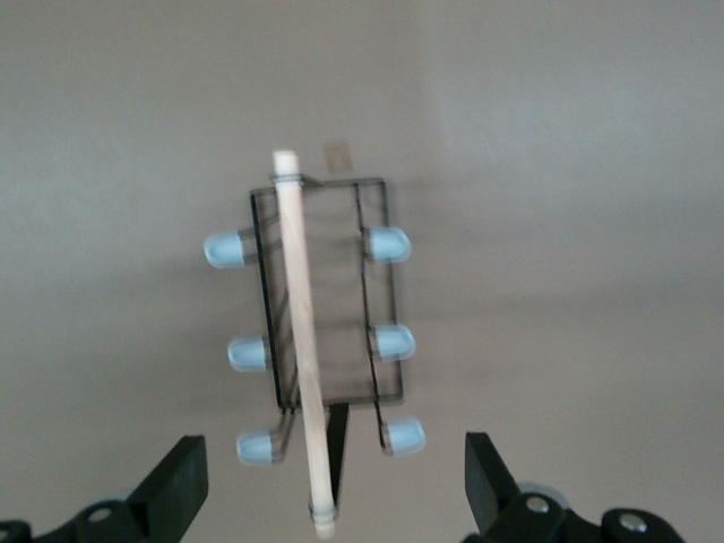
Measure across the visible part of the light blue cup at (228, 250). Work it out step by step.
Real span ≈ 2.6 cm
Opposite edges: (204, 254), (242, 248)
Span in pixels = √((242 − 204)² + (254 − 248)²) = 38 px
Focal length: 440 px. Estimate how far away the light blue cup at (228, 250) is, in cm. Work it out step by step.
Distance = focal length × real span / span in pixels = 440 × 2.6 / 38 = 30.1 cm
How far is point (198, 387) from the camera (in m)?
0.463
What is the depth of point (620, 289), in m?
0.442
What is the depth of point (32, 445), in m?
0.475
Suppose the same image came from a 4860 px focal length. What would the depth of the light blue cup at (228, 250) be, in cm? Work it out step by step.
Distance = focal length × real span / span in pixels = 4860 × 2.6 / 38 = 332.5 cm
